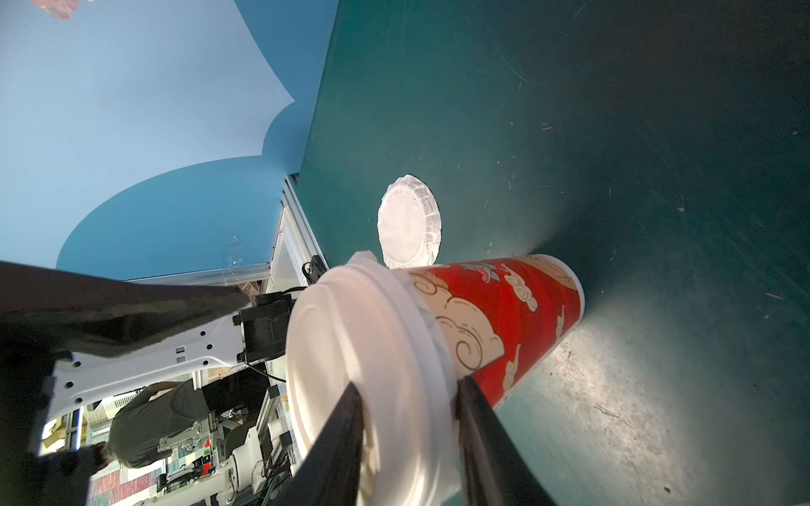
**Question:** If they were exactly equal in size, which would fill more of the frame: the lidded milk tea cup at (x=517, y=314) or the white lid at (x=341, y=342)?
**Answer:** The white lid.

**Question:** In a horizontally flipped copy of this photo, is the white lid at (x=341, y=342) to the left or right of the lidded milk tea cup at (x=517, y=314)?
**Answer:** Right.

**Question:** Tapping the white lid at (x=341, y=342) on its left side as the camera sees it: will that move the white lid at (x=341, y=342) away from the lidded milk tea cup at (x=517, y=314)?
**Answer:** No.

